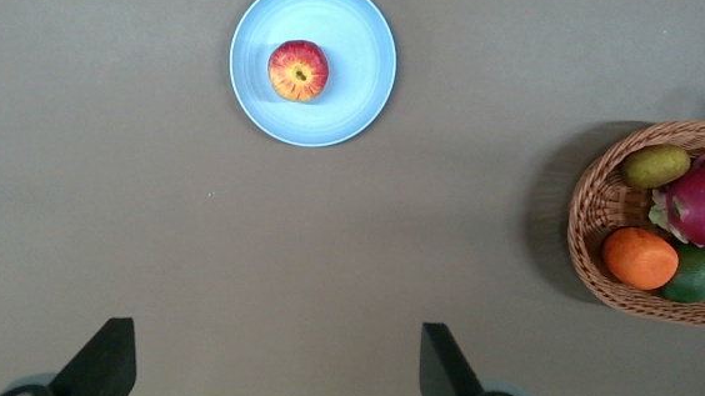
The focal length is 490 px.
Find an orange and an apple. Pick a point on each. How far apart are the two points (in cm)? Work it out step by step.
Orange: pixel (636, 255), depth ≈ 56.7 cm
Apple: pixel (298, 61), depth ≈ 53.8 cm
Difference in the image plane ≈ 45.6 cm
Depth difference = 56.7 - 53.8 = 2.9 cm
Distance = √(difference in the image plane² + depth difference²) = √(45.6² + 2.9²) = 45.7 cm
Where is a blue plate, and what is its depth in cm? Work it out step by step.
Location: (320, 11)
Edges: (230, 61), (395, 61)
Apparent span = 395 - 230 = 165 px
Physical span ≈ 19.8 cm
Depth = focal length × physical span / apparent span = 490 × 19.8 / 165 = 58.8 cm
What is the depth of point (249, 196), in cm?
63.4
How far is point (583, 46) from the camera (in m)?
0.595
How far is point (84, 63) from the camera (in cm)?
60.5
